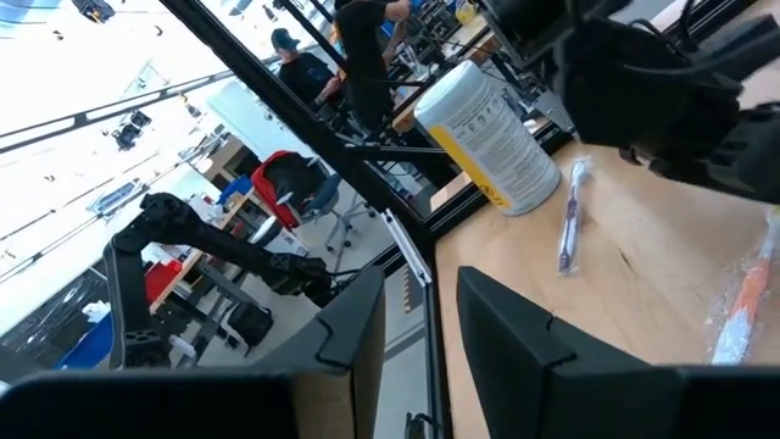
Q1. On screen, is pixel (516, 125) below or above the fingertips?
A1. above

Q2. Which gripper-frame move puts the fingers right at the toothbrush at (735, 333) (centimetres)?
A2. right: 23.6 cm, down: 12.0 cm, forward: 13.7 cm

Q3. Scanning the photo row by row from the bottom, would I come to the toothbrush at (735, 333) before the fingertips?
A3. yes

